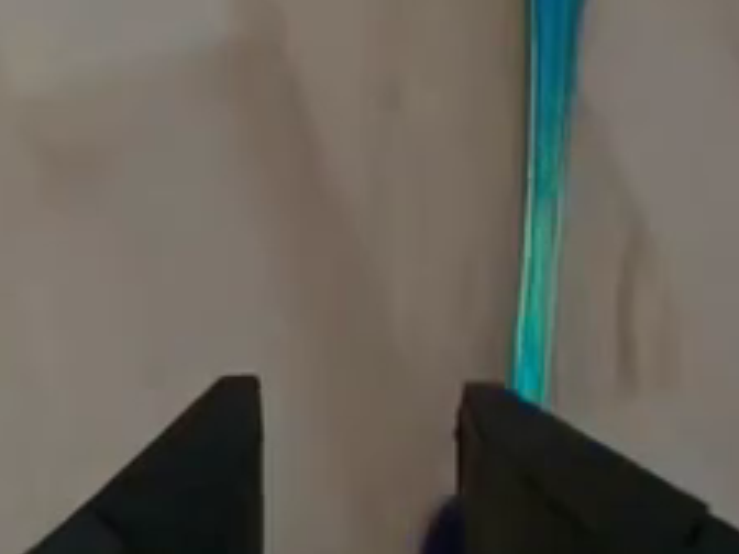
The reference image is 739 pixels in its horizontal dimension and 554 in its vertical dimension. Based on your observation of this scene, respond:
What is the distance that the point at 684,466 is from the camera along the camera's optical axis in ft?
0.55

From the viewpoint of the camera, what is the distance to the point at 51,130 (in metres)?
0.17

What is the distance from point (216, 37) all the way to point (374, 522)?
86 mm

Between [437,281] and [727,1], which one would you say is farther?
[727,1]

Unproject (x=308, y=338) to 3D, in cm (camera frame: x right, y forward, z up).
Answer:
(-1.0, 16.9, -1.0)

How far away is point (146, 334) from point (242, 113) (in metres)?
0.04

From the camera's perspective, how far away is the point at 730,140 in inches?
7.34

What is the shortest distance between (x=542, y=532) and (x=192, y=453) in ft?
0.09

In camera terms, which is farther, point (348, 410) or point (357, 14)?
point (357, 14)

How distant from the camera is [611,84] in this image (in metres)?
0.19

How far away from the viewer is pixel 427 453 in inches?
6.50

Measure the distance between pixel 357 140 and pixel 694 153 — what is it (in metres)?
0.06

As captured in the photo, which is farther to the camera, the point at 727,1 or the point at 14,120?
the point at 727,1

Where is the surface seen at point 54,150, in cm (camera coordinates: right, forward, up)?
(-5.3, 17.4, 2.1)

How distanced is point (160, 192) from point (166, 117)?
1.4cm

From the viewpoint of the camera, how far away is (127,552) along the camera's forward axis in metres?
0.07

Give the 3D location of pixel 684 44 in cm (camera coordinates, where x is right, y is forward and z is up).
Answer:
(5.5, 19.1, 4.1)

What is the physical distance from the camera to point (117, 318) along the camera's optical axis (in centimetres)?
16.7

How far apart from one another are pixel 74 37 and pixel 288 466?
0.08 m

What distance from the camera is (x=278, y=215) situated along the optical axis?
0.572 ft

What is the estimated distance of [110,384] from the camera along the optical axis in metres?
0.16
